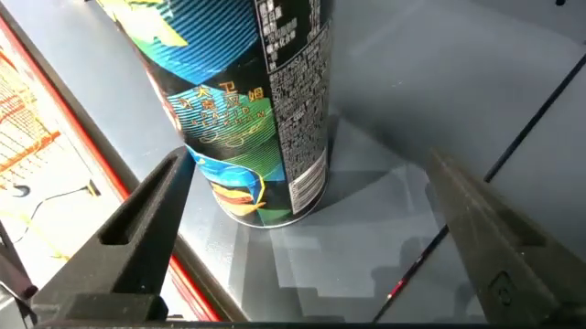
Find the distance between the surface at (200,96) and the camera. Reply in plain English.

Relative to the camera, the surface at (200,96) sits at a depth of 0.079 m.

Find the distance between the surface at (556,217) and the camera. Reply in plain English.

Relative to the camera, the surface at (556,217) sits at a depth of 0.160 m.

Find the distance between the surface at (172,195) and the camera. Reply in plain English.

Relative to the camera, the surface at (172,195) sits at a depth of 0.097 m.

